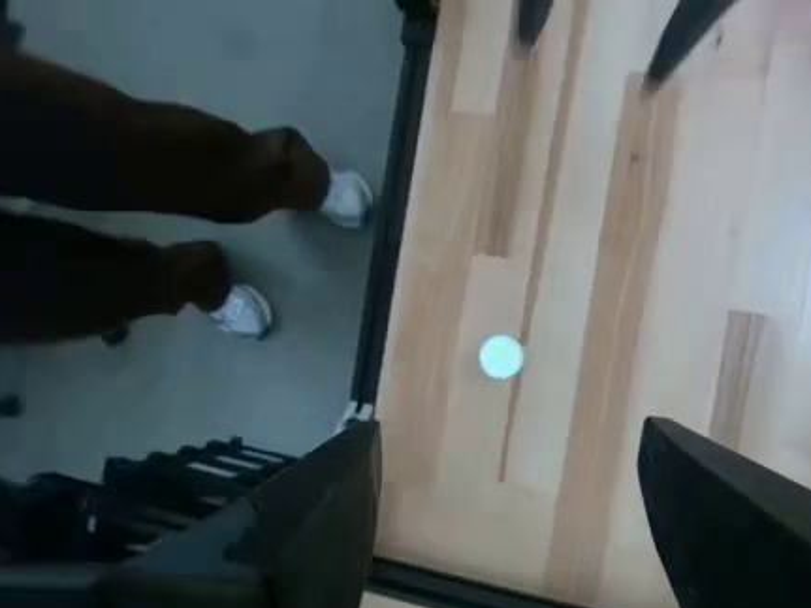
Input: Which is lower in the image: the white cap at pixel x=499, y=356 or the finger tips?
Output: The finger tips
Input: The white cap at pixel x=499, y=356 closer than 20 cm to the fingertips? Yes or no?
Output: No
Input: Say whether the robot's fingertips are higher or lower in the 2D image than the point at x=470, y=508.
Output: Higher
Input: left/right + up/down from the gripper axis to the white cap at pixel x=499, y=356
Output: Right 1.6 cm / down 8.4 cm
